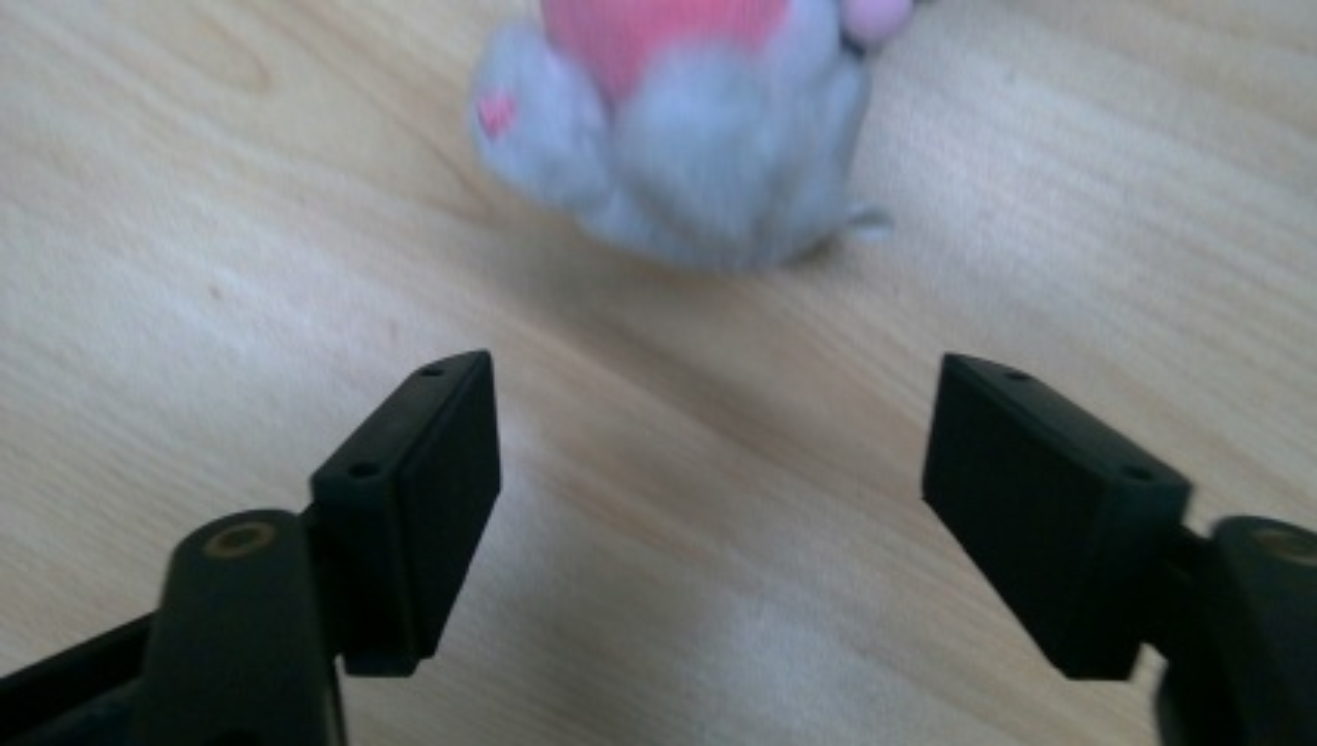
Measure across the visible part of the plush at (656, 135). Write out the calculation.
Real size: about 5.4 cm
Opposite edges: (473, 135), (855, 135)
Size in pixels = 855 - 473 = 382 px
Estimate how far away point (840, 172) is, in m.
0.098
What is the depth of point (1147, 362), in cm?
13.7
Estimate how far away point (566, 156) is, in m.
0.089
